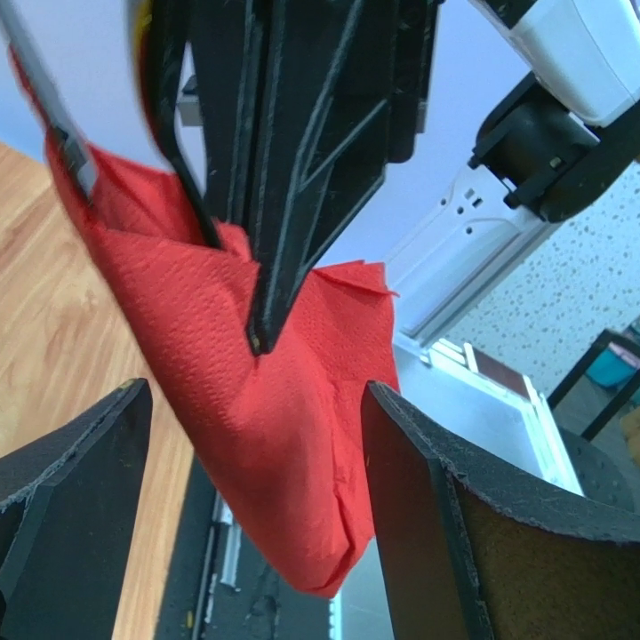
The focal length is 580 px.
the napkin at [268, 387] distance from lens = 140 millimeters
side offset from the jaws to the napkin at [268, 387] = Right by 3 millimeters
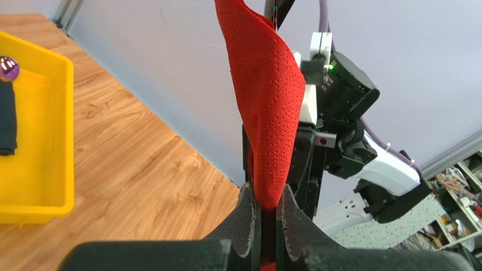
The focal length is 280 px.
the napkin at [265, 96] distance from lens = 107 millimeters
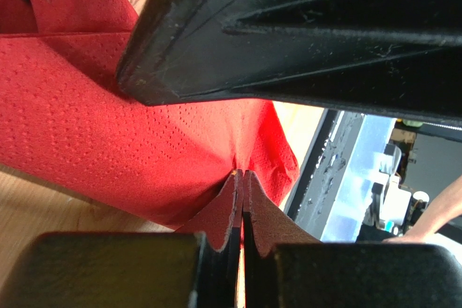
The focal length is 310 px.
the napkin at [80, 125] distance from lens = 70 millimeters
